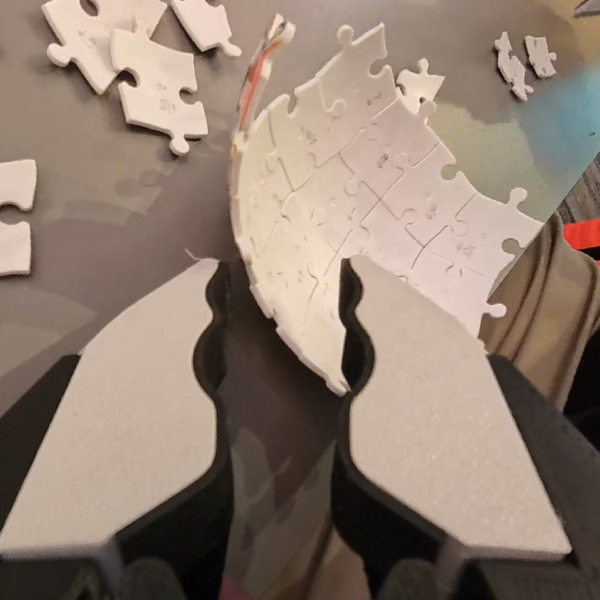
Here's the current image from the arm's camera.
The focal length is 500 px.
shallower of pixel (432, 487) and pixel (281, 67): pixel (432, 487)
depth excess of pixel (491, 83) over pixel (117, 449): 21.5 centimetres
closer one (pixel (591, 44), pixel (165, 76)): pixel (165, 76)
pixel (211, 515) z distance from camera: 7.1 centimetres
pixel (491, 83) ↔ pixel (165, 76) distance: 21.0 centimetres
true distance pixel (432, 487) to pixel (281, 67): 16.3 centimetres
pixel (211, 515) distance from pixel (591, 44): 48.3 centimetres
